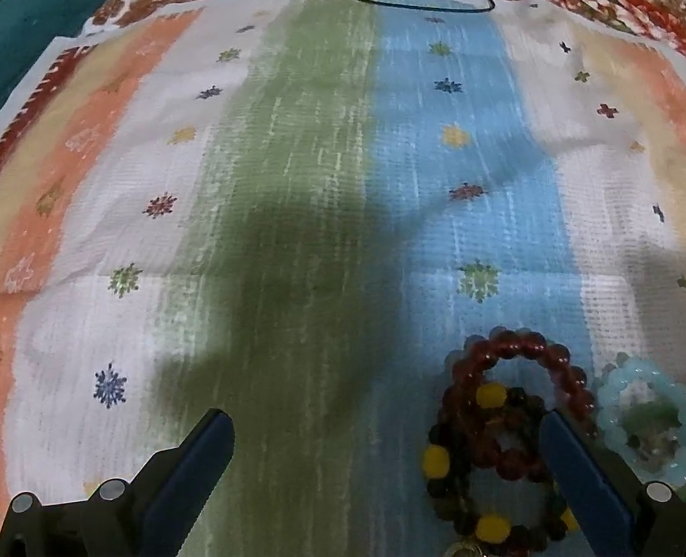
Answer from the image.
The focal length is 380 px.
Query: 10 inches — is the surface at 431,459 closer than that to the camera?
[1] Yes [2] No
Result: [1]
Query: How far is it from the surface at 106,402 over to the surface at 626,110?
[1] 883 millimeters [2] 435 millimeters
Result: [2]
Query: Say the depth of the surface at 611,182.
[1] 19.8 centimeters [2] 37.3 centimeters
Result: [1]
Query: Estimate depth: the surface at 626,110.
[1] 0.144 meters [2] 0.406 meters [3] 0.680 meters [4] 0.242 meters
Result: [4]
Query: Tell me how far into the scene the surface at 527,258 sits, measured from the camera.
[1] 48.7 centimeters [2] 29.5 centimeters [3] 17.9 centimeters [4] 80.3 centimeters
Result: [3]
